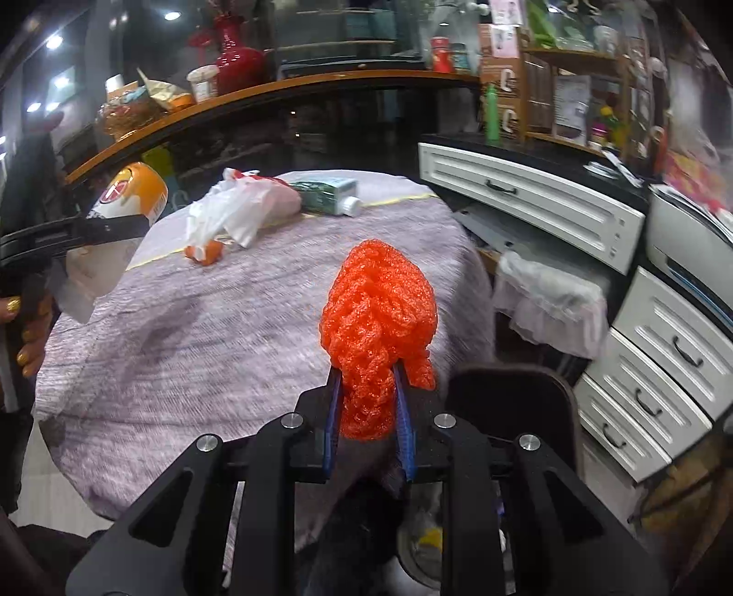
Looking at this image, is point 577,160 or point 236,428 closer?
point 236,428

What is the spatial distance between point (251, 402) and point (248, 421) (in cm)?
1.5

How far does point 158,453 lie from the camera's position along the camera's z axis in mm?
135

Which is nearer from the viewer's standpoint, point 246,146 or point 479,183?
point 479,183

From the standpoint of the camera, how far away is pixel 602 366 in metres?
0.54

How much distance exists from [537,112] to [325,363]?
3.457ft

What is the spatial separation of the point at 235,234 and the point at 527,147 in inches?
31.23

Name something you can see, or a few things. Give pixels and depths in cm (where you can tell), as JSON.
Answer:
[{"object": "orange foam-net wad", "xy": [378, 317]}, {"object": "white plastic bag", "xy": [234, 213], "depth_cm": 32.0}]

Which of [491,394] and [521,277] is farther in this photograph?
[521,277]

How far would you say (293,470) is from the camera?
6.3cm

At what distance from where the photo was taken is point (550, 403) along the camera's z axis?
12.80 inches

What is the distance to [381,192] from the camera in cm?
46.4

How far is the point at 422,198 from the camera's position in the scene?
0.42 meters

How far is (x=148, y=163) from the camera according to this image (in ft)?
3.20

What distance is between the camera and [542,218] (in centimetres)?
60.0

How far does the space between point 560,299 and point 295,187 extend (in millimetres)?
653

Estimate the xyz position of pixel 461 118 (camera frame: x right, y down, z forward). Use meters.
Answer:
(0.472, -0.896, 1.152)

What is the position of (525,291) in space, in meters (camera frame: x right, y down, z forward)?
(0.438, -0.017, 0.694)
